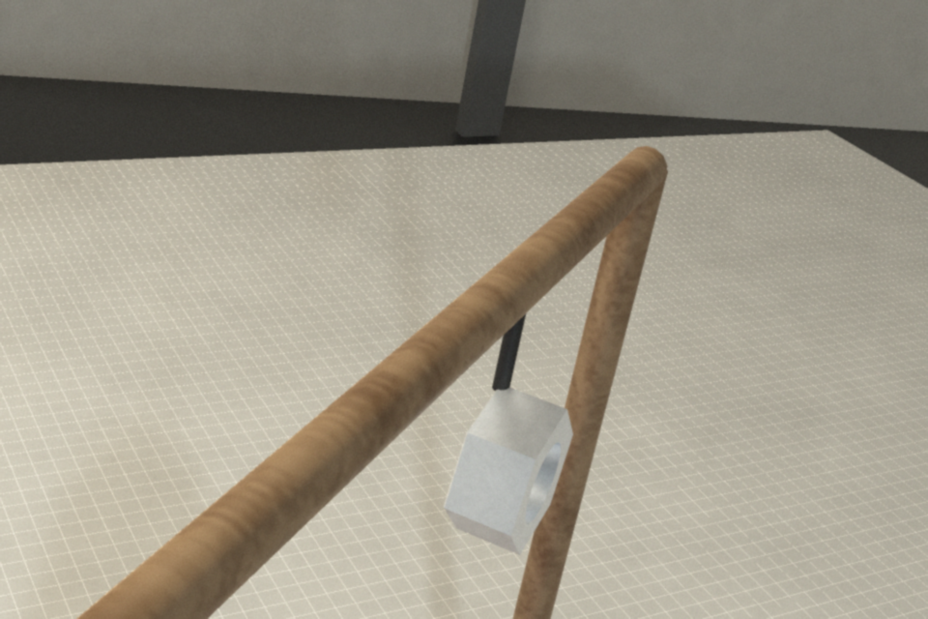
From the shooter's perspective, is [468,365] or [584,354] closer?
[468,365]

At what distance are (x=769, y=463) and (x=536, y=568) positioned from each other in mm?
306

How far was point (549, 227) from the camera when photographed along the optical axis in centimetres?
25.4

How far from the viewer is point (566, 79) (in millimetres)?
3262

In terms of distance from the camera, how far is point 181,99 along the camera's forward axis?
2929mm

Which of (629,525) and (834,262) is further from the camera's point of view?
(834,262)

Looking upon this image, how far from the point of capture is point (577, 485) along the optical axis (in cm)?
33.8

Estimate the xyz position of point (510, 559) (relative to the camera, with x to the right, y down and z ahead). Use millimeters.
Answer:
(18, 98, 537)

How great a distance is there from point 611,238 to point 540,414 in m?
0.071

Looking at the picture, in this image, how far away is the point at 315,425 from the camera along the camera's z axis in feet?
0.605

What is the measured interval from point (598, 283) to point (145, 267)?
42.4 centimetres

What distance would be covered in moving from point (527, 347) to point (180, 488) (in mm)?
213

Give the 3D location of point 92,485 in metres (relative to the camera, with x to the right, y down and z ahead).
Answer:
(-0.144, 0.068, 0.532)

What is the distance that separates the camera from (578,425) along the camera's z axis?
33.0 centimetres

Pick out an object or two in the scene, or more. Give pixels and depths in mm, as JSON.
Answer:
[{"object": "nut", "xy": [508, 468], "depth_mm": 243}]

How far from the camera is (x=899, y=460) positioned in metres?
0.654

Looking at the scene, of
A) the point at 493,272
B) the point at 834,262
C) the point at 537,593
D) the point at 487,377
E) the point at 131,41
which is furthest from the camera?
the point at 131,41

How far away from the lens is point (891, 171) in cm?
102.0
